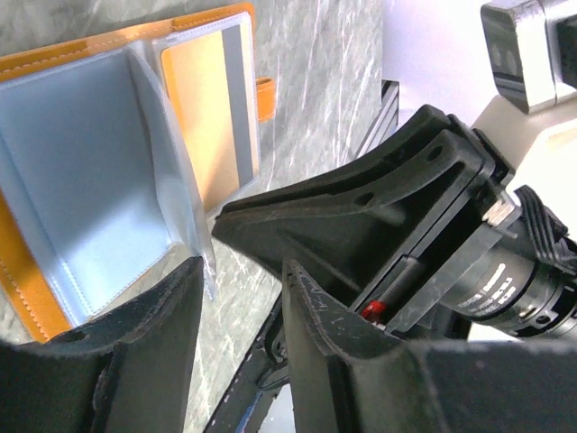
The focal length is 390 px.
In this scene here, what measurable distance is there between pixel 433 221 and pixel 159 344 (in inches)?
4.71

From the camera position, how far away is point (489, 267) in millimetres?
174

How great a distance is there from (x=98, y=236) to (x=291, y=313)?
0.09 m

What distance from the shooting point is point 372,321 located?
189 mm

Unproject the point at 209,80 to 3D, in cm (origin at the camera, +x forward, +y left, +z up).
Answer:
(18.0, 3.7, 6.4)

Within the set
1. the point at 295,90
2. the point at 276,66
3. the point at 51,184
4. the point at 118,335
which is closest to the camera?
the point at 118,335

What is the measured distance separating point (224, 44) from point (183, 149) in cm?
5.9

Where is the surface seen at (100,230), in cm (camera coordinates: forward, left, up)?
(14.9, 7.5, -0.6)

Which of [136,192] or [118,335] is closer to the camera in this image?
[118,335]

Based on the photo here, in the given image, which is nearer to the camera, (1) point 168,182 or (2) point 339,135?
(1) point 168,182

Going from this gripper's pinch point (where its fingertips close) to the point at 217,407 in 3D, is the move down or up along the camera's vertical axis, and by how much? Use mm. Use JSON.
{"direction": "down", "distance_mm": 138}

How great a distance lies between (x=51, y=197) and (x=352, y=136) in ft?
1.15

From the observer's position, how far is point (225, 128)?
0.651 feet

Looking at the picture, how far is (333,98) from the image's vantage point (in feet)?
1.16

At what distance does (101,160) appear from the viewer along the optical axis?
141 millimetres

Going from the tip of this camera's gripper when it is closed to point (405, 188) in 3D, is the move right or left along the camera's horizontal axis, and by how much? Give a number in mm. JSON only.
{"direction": "right", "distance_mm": 64}

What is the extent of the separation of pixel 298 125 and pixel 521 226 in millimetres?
176

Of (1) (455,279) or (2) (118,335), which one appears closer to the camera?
(2) (118,335)

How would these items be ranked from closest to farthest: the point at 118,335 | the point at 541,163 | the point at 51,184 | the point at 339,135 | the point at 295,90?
1. the point at 118,335
2. the point at 51,184
3. the point at 541,163
4. the point at 295,90
5. the point at 339,135

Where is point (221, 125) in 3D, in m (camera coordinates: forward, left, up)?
(0.194, 0.034, 0.046)

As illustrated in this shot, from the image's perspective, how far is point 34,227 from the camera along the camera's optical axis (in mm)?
125

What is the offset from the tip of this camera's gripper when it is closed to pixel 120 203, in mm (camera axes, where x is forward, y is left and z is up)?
(6, 51, 24)

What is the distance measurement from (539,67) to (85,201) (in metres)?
0.17

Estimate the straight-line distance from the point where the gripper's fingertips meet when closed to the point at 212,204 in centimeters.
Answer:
7.0

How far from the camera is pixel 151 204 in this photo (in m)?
0.17

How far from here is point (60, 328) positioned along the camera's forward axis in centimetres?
14.6

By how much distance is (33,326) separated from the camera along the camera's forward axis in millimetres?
137
